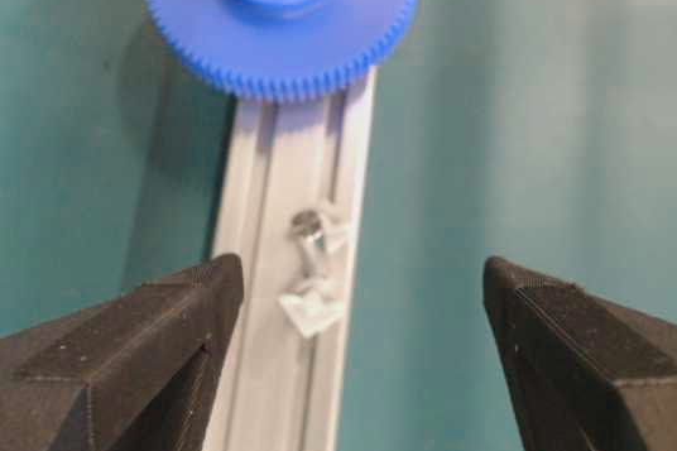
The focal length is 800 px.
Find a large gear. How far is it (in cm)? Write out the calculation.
Position in the image: (287, 29)
Endpoints: (155, 23), (409, 23)
Span in the image = 409 - 155 = 254 px
True span ≈ 10.2 cm
Distance = focal length * true span / span in the image = 800 * 10.2 / 254 = 32.1 cm
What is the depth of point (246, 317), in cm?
30.9
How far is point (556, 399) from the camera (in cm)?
13.9
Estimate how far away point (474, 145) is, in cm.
35.5
